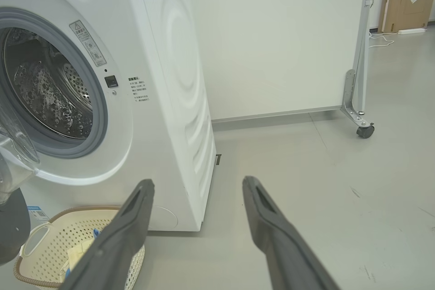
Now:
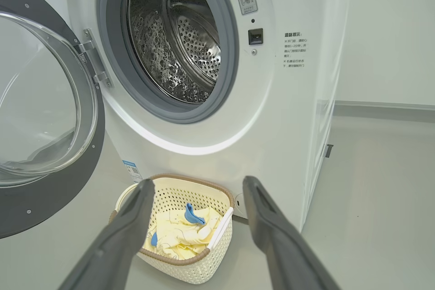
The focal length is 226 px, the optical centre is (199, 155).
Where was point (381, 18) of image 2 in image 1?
[233, 52]
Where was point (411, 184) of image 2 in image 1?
[277, 170]
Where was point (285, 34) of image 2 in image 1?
[129, 79]
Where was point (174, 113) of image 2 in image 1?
[66, 149]
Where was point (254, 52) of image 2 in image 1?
[114, 93]
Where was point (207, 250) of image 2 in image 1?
hidden
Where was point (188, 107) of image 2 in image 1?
[79, 142]
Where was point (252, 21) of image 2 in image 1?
[105, 70]
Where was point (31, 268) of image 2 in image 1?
out of view
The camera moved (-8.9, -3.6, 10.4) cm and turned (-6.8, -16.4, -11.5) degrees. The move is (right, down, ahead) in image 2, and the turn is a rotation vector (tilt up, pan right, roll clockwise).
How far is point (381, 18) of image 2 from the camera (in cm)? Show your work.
Same point in image 1: (233, 52)
Lens distortion: too large to triangulate
Estimated depth ~ 67.6 cm
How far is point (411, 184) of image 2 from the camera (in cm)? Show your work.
Same point in image 1: (277, 170)
Lens distortion: too large to triangulate
Estimated depth ~ 59.9 cm
